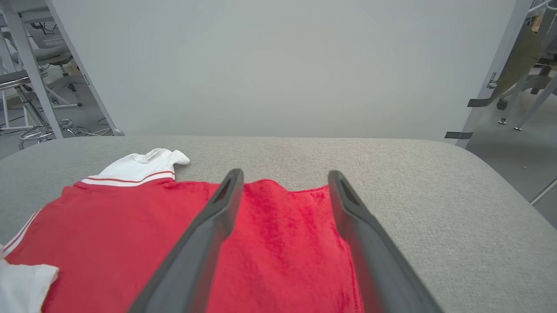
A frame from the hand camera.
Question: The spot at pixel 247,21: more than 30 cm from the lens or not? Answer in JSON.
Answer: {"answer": true}

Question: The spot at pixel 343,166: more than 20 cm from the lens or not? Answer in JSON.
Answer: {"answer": true}

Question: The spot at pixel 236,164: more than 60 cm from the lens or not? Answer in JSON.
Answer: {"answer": false}

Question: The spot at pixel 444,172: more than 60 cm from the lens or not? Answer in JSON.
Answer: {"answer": false}

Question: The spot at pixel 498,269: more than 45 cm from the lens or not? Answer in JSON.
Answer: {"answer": false}

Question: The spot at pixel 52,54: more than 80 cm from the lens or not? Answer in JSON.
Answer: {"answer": true}

